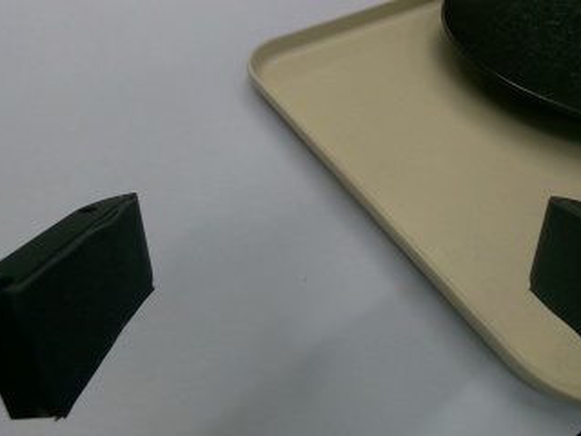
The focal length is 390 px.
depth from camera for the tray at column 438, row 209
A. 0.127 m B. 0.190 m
B
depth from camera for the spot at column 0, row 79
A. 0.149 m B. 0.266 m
B
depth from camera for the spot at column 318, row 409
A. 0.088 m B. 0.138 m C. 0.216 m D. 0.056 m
B
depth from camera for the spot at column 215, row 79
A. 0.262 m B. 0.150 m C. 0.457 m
A
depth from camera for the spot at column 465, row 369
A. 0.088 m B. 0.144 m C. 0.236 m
B
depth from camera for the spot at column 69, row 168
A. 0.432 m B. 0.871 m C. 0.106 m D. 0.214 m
D
